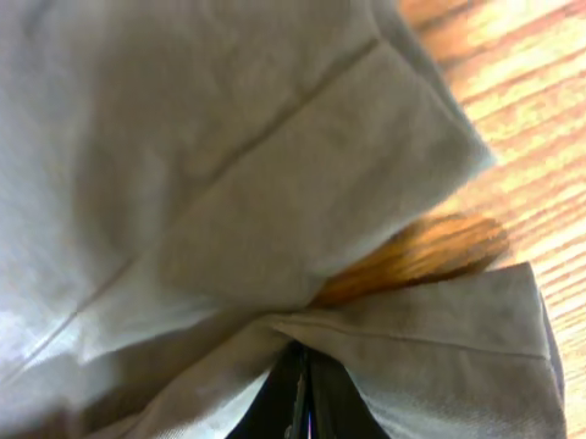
**Question:** Camera-to-point x=393, y=139 range (inches)? Digits only.
**Answer:** 3.2

**Question:** How far away does the leg hem located at x=410, y=329 sit from the point where this was shot (inches)? Digits only.
**Answer:** 3.9

**Question:** What's the depth of point x=311, y=259 in this frame (inches)? Digits only.
**Answer:** 3.6

**Question:** Distance from point x=49, y=220 to the leg hem located at x=410, y=329 (inches)? Digits only.
**Answer:** 3.4

**Question:** Estimate the distance between the camera and point x=386, y=57. Report lengths in inches. Digits only.
**Answer:** 3.0

**Question:** ok so point x=154, y=337 and point x=158, y=138, which one is further away from the camera in this shot
**Answer:** point x=154, y=337

**Question:** How far is point x=393, y=139 located from point x=158, y=138 (inches)? Digits only.
**Answer:** 1.9

